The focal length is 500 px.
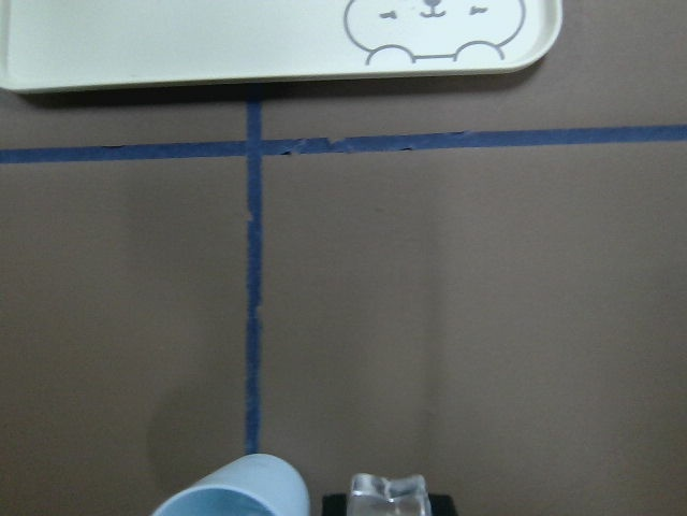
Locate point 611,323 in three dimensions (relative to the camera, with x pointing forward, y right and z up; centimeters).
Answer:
(29.2, 15.7, -3.9)

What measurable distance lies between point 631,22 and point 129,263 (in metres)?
0.35

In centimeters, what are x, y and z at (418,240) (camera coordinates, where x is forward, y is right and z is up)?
(30.6, 4.5, 1.0)

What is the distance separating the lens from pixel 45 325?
323 millimetres

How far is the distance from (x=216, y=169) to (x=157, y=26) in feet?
0.35

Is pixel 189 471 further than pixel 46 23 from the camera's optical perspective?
No

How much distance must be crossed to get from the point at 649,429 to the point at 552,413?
0.182 feet

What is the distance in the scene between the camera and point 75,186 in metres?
0.33

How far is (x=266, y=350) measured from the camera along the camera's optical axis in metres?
0.31

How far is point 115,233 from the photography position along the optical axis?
1.062ft

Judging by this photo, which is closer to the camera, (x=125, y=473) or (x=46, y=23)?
(x=125, y=473)

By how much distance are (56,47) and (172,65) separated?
0.08 metres

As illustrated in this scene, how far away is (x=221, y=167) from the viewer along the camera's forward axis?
321 millimetres

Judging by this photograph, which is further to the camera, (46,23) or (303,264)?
(46,23)

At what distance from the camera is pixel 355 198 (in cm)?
31.2

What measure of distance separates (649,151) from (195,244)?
0.937 ft

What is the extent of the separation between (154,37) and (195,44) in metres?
0.03

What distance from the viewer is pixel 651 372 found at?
0.29 meters

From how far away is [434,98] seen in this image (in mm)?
312

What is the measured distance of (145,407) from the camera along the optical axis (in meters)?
0.31

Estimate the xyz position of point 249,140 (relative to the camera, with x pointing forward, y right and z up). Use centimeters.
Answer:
(32.1, -6.2, 7.5)
